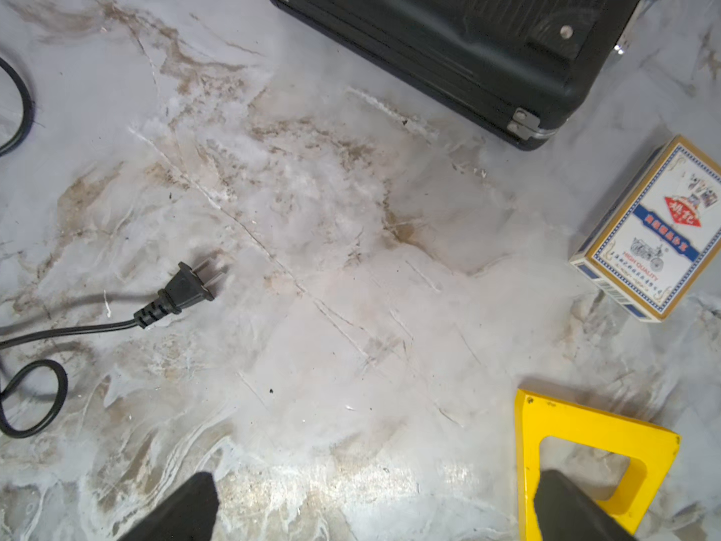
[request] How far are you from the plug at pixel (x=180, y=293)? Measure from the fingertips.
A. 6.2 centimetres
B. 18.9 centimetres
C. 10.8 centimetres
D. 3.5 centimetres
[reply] B. 18.9 centimetres
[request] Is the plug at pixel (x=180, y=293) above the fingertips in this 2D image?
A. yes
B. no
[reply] A. yes
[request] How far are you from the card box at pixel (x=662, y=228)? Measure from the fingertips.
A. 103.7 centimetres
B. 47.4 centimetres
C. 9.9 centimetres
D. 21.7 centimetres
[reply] D. 21.7 centimetres
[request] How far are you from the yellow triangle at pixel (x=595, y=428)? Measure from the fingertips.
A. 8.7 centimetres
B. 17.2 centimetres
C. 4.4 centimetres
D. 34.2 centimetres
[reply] B. 17.2 centimetres
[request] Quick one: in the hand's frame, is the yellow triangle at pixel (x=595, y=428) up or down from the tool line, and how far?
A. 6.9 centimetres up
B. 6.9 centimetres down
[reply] B. 6.9 centimetres down
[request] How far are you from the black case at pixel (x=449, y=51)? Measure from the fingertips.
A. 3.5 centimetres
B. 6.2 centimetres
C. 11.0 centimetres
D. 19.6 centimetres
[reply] D. 19.6 centimetres
